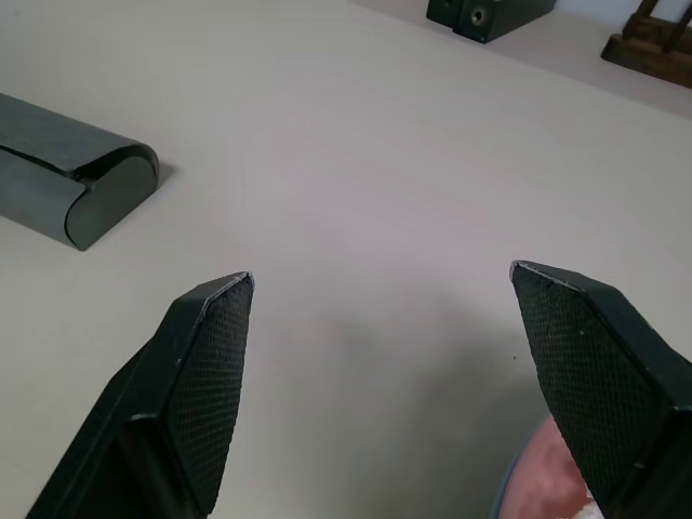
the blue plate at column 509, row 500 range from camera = 12.5cm
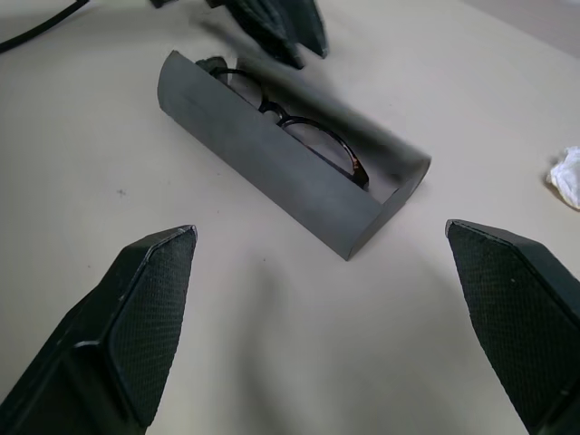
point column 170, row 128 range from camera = 23.2cm
